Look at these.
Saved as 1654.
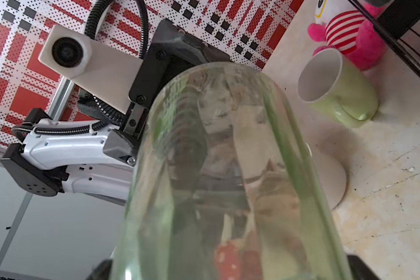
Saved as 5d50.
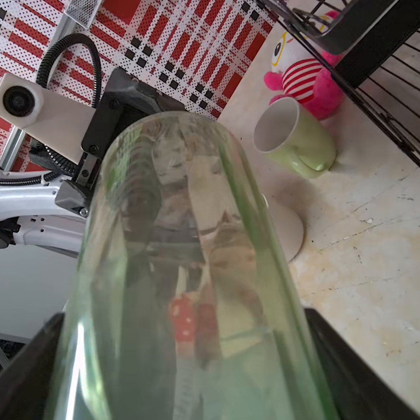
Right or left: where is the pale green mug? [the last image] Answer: Right.
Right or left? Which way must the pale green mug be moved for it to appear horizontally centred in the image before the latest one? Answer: Left.
